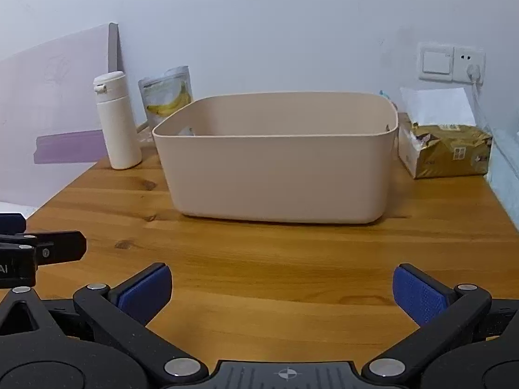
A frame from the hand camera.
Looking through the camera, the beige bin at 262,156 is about 14.4 inches away.
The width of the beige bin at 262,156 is 10.6 inches.
